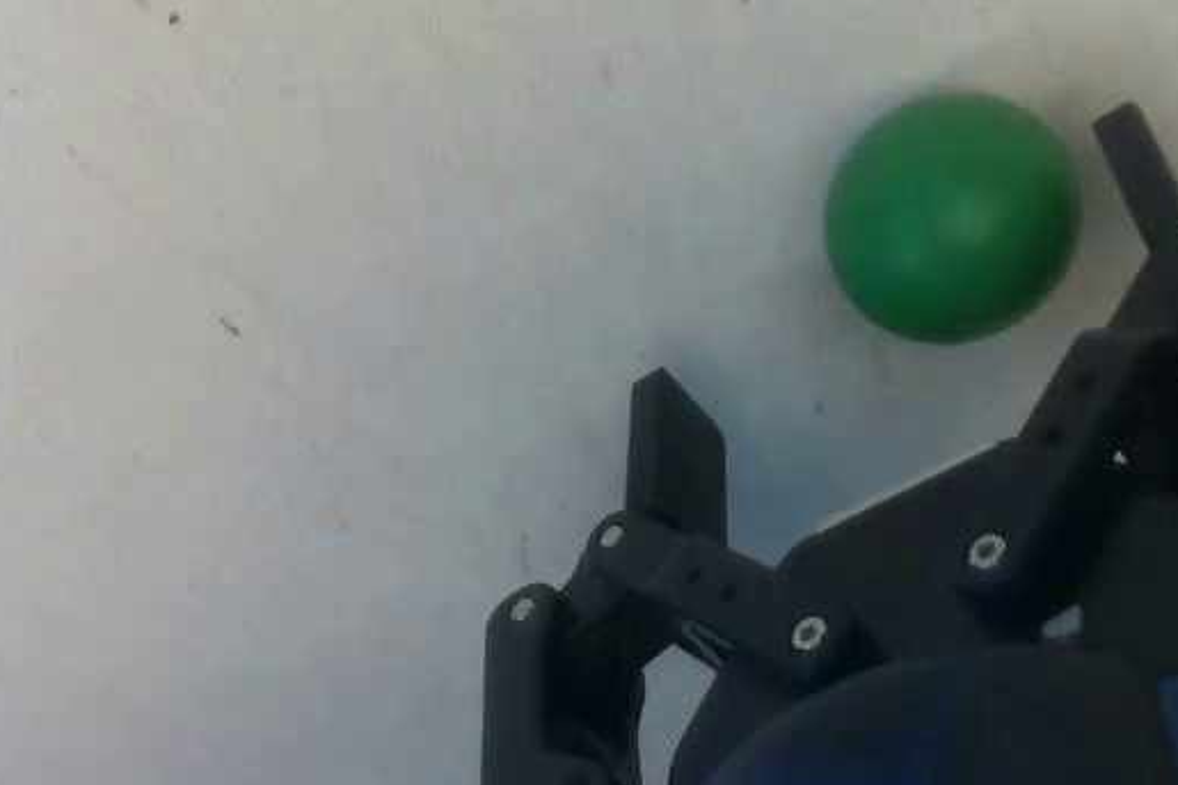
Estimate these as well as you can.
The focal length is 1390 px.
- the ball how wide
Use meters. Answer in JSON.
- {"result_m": 0.042}
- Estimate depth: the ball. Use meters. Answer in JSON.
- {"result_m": 0.221}
